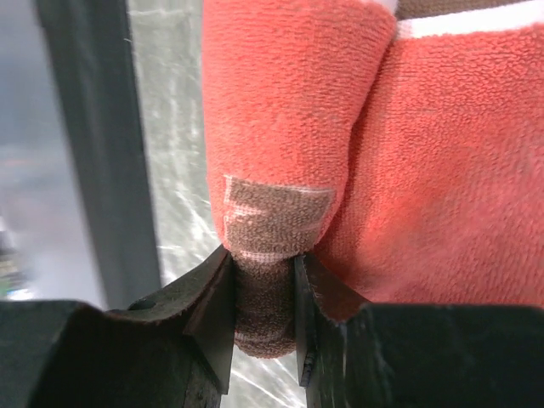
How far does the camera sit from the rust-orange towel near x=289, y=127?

That's 9.8cm.

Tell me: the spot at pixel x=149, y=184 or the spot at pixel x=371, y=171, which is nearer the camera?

The spot at pixel x=371, y=171 is in front.

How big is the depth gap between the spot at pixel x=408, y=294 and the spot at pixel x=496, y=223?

About 2.0cm further away.

